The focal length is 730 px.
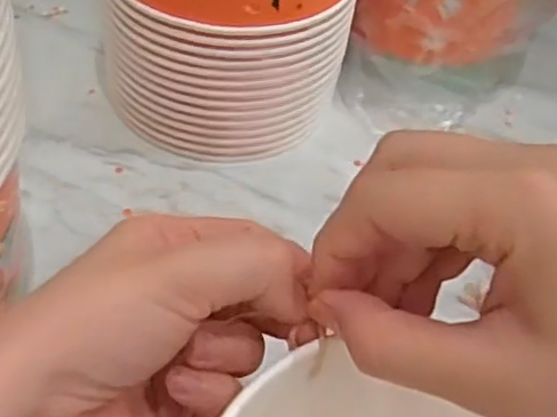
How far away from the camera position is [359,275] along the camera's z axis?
0.251 meters

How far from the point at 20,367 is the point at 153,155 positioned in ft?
0.921

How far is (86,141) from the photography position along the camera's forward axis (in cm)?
47.1

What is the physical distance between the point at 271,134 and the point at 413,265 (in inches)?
8.46

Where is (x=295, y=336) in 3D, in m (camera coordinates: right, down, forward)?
(0.004, 0.042, 0.256)

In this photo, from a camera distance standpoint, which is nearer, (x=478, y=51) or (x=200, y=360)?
(x=200, y=360)

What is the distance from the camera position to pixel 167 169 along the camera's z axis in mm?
468

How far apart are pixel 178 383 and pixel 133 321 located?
0.046m

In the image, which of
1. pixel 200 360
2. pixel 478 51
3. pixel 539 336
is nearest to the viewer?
pixel 539 336

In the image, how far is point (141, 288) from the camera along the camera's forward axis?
213 mm

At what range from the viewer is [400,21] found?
0.490 metres

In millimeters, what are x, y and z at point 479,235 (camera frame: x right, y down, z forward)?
(52, 6, 205)

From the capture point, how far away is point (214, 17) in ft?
1.290

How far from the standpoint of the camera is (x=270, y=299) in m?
0.239

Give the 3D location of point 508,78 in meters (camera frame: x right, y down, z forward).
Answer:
(0.166, -0.099, 0.559)

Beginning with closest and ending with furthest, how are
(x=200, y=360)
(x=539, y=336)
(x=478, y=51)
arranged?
1. (x=539, y=336)
2. (x=200, y=360)
3. (x=478, y=51)

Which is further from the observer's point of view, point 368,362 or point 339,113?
point 339,113

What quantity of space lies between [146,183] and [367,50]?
0.591 feet

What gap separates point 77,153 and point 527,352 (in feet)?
1.086

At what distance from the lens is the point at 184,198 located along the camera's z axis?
45.2 cm

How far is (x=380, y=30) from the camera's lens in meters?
0.498

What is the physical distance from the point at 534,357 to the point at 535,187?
4.4 cm
